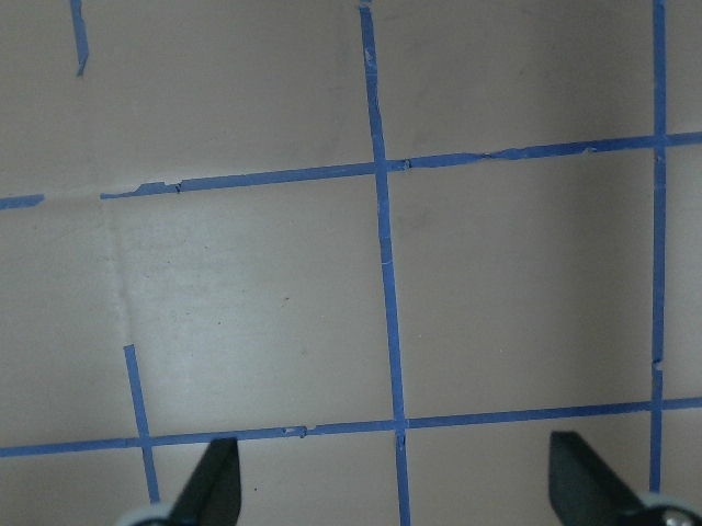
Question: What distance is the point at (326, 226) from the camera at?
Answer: Around 46 centimeters.

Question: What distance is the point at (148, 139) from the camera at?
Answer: Around 45 centimeters.

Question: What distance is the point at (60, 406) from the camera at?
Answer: Around 50 centimeters.

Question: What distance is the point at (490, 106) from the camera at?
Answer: Around 44 centimeters.

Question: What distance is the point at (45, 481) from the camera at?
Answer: Around 51 centimeters.

